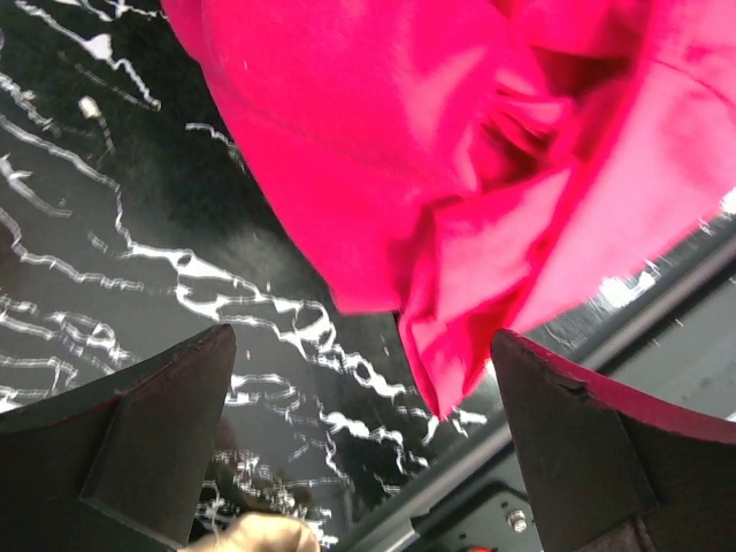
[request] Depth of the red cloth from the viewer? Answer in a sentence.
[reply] The depth is 13.3 cm.
